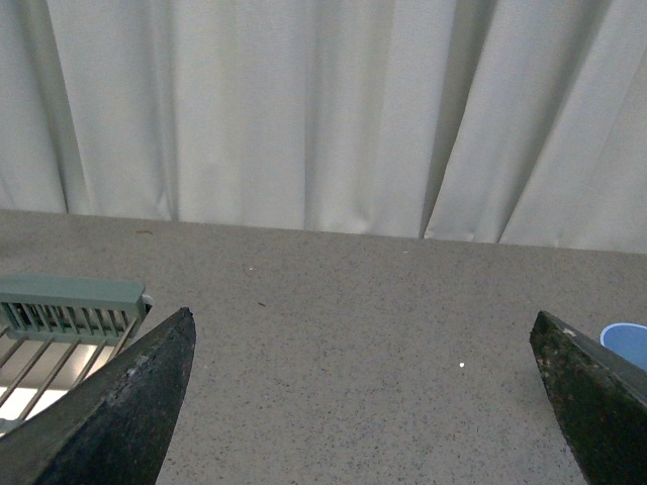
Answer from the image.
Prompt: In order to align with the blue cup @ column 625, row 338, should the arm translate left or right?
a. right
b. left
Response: a.

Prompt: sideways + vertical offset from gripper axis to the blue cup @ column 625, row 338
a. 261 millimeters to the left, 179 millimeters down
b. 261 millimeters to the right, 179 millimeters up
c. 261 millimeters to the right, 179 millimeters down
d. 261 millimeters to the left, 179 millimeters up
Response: c.

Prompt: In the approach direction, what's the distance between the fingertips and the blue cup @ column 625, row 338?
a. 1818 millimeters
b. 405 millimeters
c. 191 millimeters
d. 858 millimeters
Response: c.

